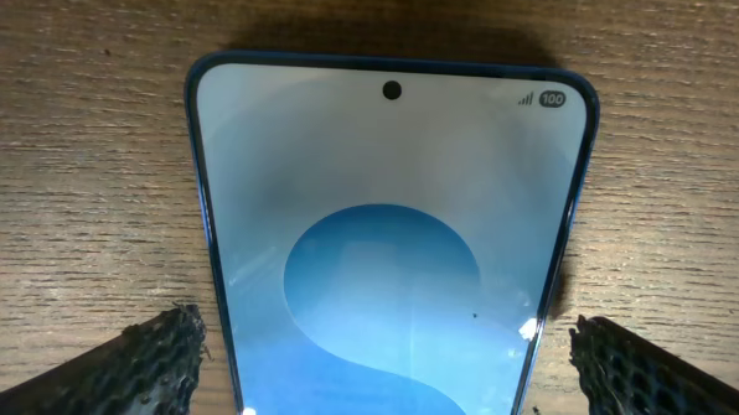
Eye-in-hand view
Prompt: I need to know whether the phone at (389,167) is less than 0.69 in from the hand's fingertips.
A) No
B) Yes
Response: A) No

